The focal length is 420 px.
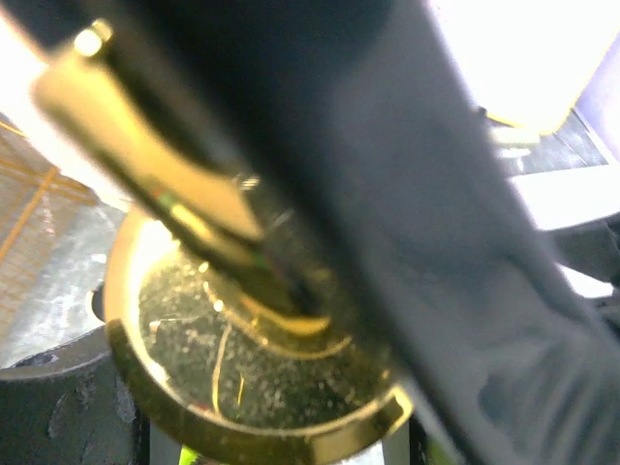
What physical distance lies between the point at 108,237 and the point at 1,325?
0.490 feet

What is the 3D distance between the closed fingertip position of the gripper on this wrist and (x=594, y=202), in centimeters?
63.7

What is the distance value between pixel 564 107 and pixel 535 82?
0.061 meters

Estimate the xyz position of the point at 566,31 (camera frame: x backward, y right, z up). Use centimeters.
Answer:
(-59.2, 36.3, 28.4)

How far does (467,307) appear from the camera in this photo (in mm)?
66

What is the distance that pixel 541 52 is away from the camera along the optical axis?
0.608 metres

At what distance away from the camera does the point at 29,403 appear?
0.106ft

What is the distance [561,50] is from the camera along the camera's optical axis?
60.4 centimetres

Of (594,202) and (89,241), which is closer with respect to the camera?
(89,241)

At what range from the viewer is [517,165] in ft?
2.168

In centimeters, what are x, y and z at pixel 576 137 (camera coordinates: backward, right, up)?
(-70.7, 45.0, 16.1)

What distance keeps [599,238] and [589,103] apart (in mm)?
545

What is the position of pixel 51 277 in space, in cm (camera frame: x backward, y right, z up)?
(-49.1, -30.9, -5.4)

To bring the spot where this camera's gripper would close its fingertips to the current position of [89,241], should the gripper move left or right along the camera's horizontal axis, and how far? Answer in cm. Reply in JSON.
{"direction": "left", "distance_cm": 26.6}

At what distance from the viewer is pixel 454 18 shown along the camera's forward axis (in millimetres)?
599

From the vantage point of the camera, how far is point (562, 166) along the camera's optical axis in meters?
0.675

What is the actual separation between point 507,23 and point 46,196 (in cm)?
67.1

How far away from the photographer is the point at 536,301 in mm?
67

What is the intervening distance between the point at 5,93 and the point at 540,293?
1.294ft

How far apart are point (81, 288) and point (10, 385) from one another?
52.4 centimetres

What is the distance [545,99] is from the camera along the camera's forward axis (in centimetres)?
63.8
